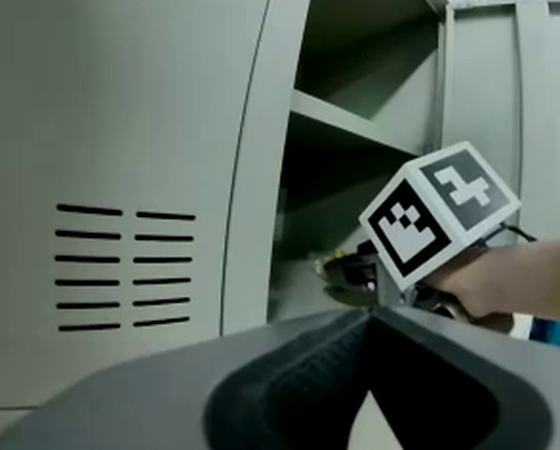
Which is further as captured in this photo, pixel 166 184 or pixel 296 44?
pixel 296 44

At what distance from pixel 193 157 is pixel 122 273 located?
0.219ft

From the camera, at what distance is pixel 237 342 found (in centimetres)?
9.4

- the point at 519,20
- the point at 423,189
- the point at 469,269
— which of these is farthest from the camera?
the point at 519,20

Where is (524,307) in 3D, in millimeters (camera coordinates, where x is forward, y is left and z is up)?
(155, -165, -68)

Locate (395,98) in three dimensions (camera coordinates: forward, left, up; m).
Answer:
(0.422, -0.187, 0.213)

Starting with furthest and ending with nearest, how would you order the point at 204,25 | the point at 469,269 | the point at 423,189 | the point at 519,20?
the point at 519,20
the point at 469,269
the point at 423,189
the point at 204,25

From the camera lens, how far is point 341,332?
0.314 feet

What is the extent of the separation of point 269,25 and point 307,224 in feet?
1.573

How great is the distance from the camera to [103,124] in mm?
124

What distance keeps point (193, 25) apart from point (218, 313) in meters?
0.159

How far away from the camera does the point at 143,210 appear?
14.2cm

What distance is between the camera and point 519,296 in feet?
0.511

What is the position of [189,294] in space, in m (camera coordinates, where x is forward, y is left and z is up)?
(0.163, 0.049, -0.038)

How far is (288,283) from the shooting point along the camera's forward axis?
390 mm

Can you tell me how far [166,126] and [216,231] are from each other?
0.200ft

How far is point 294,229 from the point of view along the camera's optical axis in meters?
0.655

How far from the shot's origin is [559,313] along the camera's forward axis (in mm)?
135

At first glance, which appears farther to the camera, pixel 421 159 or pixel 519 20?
pixel 519 20

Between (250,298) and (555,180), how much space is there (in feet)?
1.122

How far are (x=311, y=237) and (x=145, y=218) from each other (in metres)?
0.478

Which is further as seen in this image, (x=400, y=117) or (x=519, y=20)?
(x=400, y=117)

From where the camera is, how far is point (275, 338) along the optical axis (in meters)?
0.094
